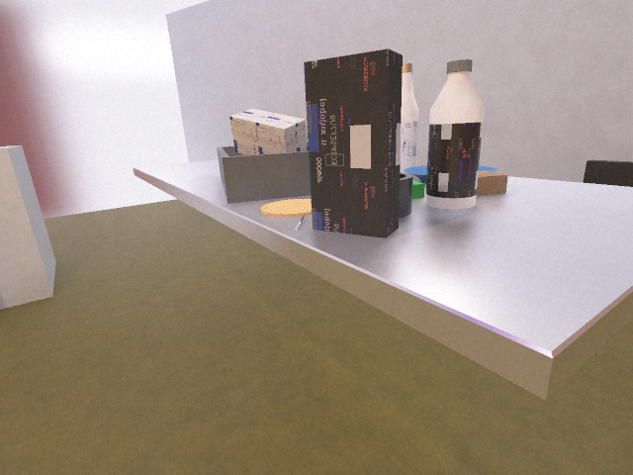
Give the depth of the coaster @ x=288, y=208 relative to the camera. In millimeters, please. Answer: 506 mm
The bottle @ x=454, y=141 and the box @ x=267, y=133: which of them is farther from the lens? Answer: the box
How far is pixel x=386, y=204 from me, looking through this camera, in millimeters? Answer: 354 mm
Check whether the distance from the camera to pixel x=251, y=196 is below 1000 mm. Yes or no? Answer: yes
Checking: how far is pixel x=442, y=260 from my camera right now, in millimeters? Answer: 300 mm
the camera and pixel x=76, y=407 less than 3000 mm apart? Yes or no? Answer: yes
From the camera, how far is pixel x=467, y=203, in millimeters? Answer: 470 mm
